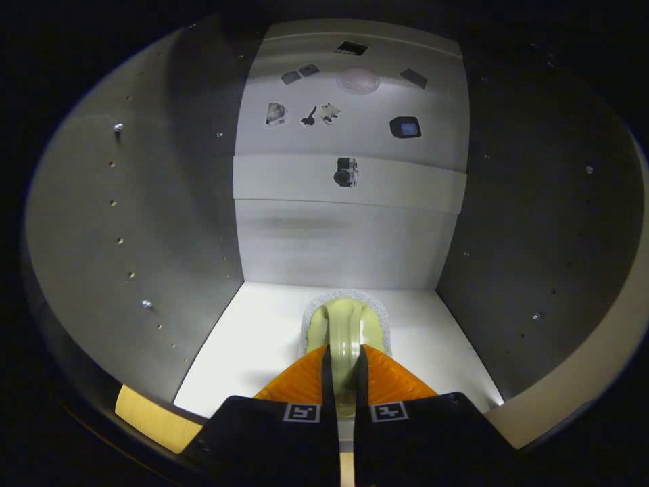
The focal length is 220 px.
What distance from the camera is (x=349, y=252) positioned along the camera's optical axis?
0.346 m

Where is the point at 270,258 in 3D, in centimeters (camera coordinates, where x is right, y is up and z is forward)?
(-9.0, -2.7, 35.9)

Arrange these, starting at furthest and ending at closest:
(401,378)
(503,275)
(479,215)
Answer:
(479,215) → (503,275) → (401,378)

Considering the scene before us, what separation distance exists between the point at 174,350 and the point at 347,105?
40.3 cm

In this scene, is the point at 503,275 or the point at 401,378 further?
the point at 503,275

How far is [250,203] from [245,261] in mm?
114

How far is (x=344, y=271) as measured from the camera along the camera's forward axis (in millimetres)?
361

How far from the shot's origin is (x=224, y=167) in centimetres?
27.1

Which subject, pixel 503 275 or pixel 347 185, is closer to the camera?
pixel 503 275

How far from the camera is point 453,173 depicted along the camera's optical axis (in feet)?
0.909

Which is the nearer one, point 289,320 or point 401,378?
point 401,378

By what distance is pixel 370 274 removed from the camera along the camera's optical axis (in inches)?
14.20

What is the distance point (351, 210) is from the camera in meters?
0.317

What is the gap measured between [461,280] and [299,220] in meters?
0.266

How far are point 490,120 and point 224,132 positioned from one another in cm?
36.0

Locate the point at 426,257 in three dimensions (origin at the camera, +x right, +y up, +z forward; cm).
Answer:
(16.9, -2.6, 34.0)

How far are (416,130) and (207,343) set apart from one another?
0.435m

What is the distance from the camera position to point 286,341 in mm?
248

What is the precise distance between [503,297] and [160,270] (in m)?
0.358

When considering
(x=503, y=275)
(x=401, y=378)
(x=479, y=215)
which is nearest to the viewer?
(x=401, y=378)

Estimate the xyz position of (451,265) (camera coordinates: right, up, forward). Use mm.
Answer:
(205, -40, 315)

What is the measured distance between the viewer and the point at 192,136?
0.599 feet

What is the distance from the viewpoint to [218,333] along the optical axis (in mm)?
247
